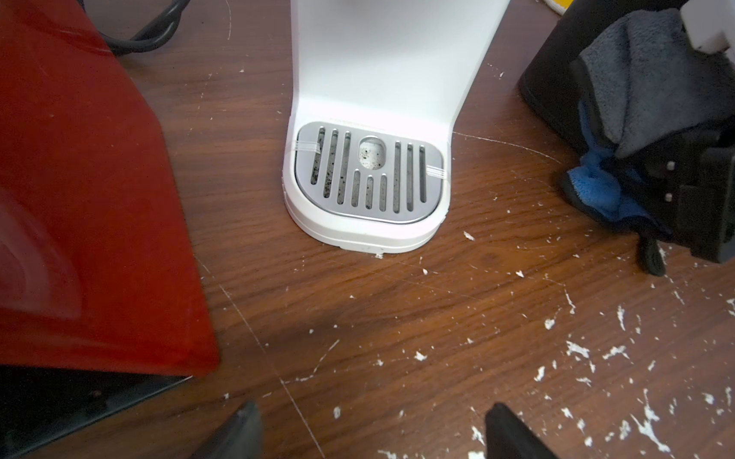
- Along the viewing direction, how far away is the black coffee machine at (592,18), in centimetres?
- 23.8 centimetres
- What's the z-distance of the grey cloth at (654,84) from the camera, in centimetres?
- 18.9 centimetres
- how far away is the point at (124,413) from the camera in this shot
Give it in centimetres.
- 13.7 centimetres
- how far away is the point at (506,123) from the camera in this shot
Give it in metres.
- 0.284 metres
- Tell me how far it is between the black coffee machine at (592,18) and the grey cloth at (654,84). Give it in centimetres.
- 8.8 centimetres
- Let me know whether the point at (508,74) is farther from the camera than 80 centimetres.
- no
